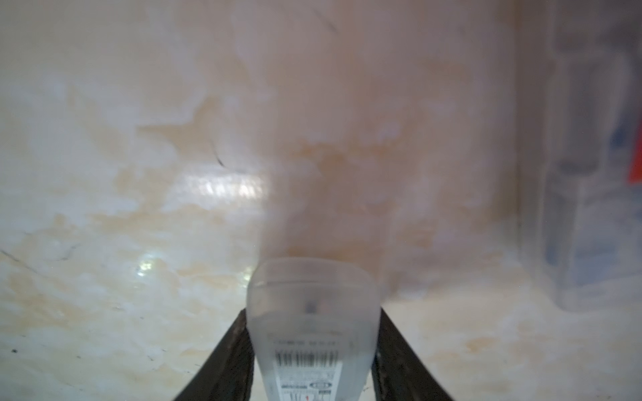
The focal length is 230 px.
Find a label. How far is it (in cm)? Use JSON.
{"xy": [308, 365], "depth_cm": 7.4}
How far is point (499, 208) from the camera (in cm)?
7.5
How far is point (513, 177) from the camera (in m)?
0.07
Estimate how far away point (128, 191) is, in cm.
8.0
